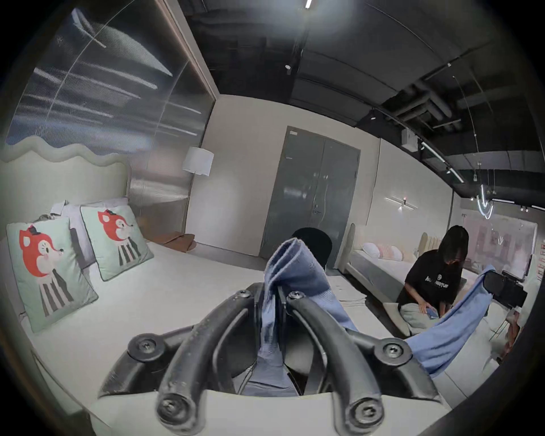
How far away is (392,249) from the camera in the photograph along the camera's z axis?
2411 millimetres

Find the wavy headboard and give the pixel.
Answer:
[58,178]

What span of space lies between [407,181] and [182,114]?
448.1cm

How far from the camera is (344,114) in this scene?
2247 millimetres

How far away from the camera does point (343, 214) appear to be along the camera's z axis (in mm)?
2760

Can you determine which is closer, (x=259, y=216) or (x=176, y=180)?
(x=176, y=180)

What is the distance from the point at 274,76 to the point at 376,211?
331.2 centimetres

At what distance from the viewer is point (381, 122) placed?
258.6 cm

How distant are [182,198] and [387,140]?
4176 millimetres

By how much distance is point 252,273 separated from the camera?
1055 mm

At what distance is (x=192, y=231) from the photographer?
97.93 inches

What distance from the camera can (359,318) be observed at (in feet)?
2.36

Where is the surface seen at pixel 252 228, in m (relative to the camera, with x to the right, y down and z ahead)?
(-0.333, 0.160, 2.610)

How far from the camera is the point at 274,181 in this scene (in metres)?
2.56

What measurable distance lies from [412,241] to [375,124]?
9.266 feet

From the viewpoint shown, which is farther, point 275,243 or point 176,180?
point 275,243

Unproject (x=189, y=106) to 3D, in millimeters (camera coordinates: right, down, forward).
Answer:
(-1203, -1617, 1768)
